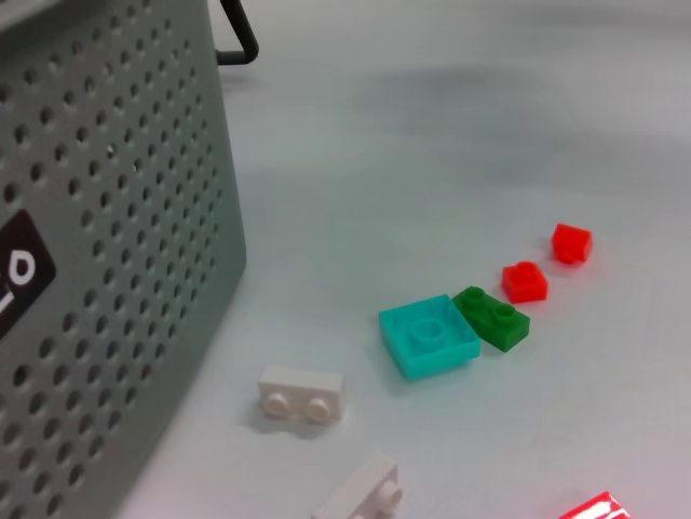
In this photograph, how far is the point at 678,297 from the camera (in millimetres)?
289

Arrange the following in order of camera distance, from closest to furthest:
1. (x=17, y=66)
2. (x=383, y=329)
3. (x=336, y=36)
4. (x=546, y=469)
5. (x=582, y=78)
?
(x=17, y=66) → (x=546, y=469) → (x=383, y=329) → (x=582, y=78) → (x=336, y=36)

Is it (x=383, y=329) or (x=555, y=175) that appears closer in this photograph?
(x=383, y=329)

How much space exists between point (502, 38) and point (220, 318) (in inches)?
15.14

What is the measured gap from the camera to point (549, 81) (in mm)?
475

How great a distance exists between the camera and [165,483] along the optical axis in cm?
23.4

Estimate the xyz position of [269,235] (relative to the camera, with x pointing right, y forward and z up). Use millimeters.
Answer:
(-37, 351, 15)

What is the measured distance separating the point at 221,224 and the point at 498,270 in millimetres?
132

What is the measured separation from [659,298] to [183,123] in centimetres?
21.3

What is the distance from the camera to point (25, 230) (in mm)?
162

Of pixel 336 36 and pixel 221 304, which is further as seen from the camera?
pixel 336 36

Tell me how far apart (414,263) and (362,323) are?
0.049 meters

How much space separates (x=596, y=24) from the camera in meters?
0.557

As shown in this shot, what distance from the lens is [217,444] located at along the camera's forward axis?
246mm

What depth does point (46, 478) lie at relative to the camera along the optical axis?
7.04 inches

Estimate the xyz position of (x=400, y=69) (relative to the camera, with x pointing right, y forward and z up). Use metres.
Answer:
(0.048, 0.513, 0.151)

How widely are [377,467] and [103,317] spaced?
3.88 inches

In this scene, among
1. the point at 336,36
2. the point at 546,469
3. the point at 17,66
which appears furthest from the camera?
the point at 336,36

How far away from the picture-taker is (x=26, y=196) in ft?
0.530

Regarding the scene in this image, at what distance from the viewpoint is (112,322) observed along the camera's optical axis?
0.200m

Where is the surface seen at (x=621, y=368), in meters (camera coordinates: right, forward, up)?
(0.111, 0.260, -0.041)

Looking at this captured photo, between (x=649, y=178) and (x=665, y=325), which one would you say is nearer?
(x=665, y=325)

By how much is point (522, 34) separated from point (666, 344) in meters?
0.363
